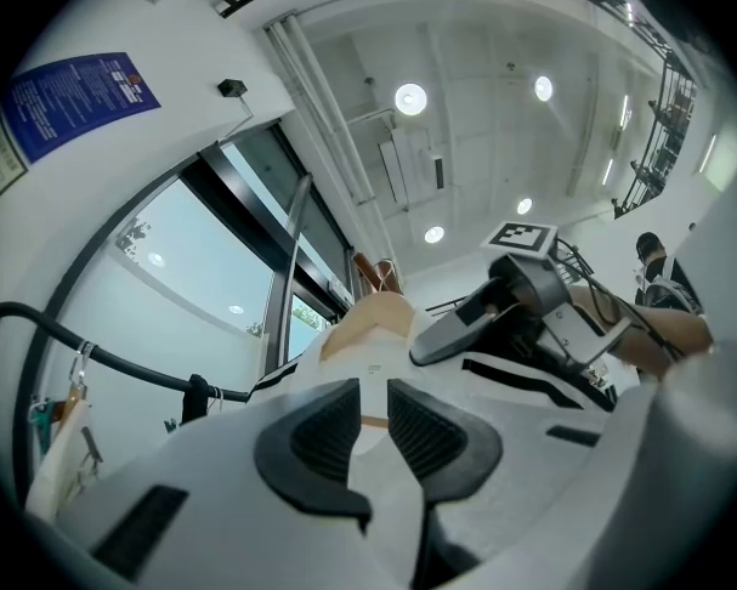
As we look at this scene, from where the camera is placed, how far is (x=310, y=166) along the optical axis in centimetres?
230.4

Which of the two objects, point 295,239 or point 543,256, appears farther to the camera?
point 295,239

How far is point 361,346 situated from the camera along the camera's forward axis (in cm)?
22.5

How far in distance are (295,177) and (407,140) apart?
2.13 m

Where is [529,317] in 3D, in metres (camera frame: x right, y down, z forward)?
(0.138, 0.020, 0.126)

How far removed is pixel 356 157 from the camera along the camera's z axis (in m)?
2.48

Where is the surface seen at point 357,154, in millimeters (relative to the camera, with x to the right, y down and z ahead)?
(-183, -2201, 2459)

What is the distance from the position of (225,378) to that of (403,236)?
4834 mm

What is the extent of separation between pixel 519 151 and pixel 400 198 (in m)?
3.28

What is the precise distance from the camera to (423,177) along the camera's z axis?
3.33m

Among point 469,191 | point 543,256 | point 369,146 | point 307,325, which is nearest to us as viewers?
point 543,256

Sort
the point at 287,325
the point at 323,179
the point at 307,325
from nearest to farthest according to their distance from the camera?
the point at 287,325 → the point at 307,325 → the point at 323,179

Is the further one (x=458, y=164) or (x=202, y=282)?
(x=458, y=164)

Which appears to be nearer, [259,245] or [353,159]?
[259,245]

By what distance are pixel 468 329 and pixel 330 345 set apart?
0.545 ft

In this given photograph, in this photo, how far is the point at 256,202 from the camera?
103.2 cm

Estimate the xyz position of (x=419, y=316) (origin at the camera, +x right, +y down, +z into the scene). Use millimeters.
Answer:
(53, 22, 187)

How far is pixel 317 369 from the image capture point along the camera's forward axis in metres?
0.21

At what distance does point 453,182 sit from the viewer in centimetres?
368.3

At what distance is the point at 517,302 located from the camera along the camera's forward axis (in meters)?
0.14

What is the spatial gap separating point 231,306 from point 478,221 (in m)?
5.97

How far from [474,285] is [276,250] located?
15.614ft

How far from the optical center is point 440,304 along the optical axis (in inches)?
180.47
